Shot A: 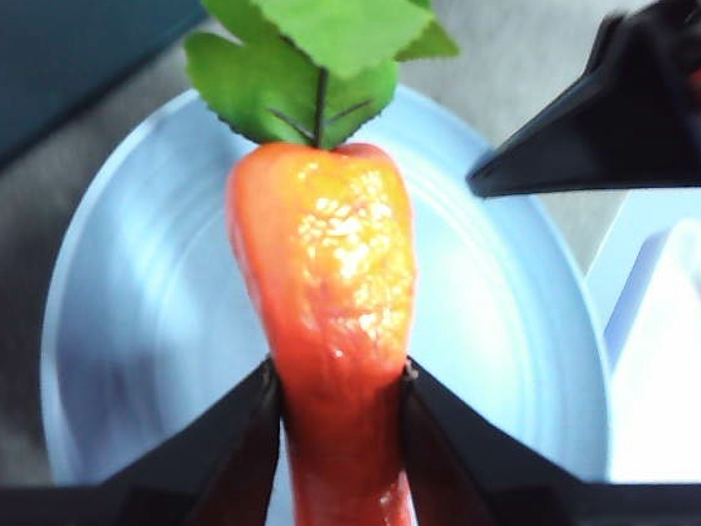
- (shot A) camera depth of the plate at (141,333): 7.7 inches.
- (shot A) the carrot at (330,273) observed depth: 4.3 inches.
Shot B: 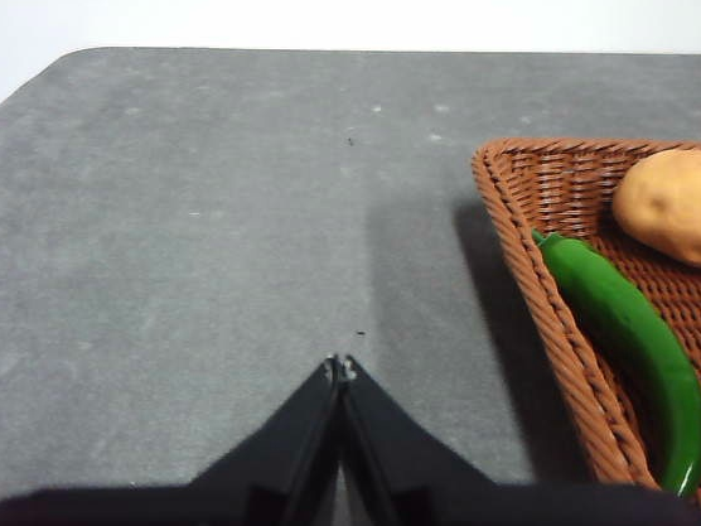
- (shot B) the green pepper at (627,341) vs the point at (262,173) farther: The point at (262,173).
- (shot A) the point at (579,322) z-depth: 10.2 inches.
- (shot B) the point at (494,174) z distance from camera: 12.7 inches.
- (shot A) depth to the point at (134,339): 7.6 inches.
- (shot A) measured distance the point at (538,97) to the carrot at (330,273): 12.5 inches.
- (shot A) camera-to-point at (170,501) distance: 2.7 inches.
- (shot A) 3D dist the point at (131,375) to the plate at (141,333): 0.6 inches.
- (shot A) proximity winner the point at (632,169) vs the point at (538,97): The point at (632,169).
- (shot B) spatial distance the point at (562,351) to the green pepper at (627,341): 2.3 inches.
